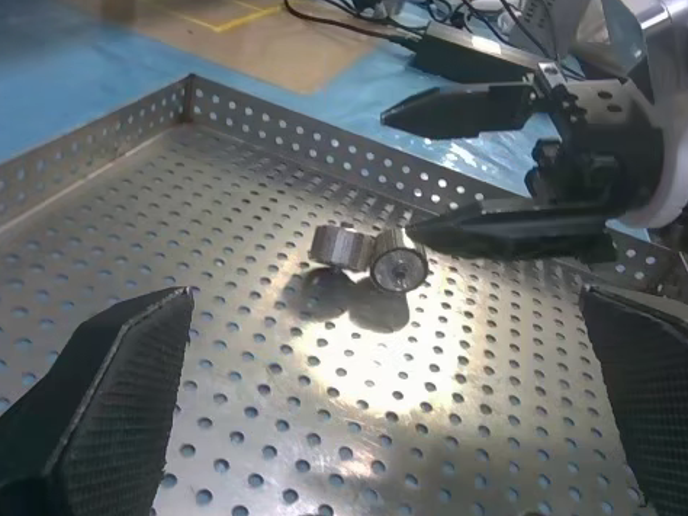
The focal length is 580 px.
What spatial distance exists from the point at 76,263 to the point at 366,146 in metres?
0.227

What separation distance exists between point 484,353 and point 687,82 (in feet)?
0.537

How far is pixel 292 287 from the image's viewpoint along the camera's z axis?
319 millimetres

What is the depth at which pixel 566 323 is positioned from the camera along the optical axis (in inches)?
14.20

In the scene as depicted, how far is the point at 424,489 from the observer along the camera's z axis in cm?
23.5

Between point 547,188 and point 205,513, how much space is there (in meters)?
0.215

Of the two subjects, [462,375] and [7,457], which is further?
[462,375]

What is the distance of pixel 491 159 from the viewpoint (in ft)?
1.854

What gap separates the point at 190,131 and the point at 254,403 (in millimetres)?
262

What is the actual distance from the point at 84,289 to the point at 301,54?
0.487 metres

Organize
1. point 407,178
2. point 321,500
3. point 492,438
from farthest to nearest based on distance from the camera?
point 407,178
point 492,438
point 321,500

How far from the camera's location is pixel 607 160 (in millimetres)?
257

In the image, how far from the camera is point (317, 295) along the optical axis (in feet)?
1.045

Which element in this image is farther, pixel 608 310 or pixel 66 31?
pixel 66 31

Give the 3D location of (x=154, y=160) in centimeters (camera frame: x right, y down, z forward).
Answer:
(-13.0, -6.7, 38.9)

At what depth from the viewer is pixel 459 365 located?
1.000ft

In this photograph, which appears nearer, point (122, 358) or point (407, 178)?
point (122, 358)

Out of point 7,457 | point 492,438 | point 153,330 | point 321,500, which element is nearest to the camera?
point 7,457

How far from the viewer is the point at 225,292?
30.0 centimetres

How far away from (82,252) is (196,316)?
0.240ft

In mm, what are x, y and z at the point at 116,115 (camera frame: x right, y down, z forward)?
(-145, -91, 358)

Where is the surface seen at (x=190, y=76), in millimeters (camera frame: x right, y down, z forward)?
(-117, -139, 432)

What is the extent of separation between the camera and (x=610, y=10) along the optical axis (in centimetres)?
23.7
